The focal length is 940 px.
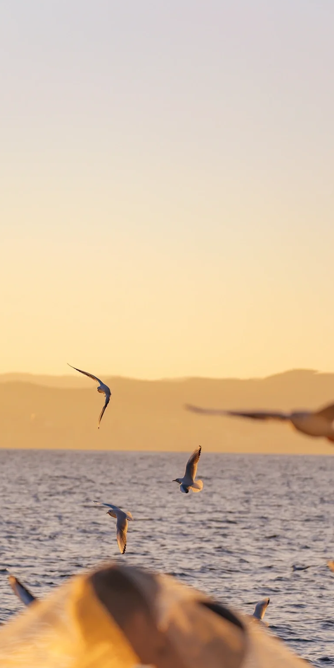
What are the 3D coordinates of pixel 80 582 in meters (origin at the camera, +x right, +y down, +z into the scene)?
(-0.27, 0.78, 2.91)

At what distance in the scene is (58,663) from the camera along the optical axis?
118 inches

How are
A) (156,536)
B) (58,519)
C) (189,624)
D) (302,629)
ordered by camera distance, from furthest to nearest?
(58,519), (156,536), (302,629), (189,624)

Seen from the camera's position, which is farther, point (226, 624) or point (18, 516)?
point (18, 516)

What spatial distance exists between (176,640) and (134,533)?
49.7 m

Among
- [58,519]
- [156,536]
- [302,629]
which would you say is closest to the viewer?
[302,629]

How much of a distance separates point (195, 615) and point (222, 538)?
1934 inches

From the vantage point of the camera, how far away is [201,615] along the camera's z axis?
9.76ft

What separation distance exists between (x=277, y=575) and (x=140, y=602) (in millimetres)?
33345

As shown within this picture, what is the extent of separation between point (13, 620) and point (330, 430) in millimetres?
3731

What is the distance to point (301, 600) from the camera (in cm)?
2877

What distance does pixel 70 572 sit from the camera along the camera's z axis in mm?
32862

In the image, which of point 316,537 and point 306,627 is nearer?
point 306,627

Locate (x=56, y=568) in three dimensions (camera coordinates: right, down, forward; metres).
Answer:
(-4.09, 8.67, 34.28)

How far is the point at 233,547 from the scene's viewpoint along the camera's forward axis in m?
45.6

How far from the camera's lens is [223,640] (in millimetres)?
2976

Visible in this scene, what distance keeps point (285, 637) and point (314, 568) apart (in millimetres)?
15655

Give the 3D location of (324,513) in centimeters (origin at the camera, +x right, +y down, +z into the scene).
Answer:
(1333, 1526, 7930)

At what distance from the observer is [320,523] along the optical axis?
67072 mm

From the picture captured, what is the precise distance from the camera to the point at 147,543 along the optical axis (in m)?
46.1

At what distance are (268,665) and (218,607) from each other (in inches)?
11.1

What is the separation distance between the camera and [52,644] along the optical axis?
3102 mm

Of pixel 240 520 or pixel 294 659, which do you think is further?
pixel 240 520
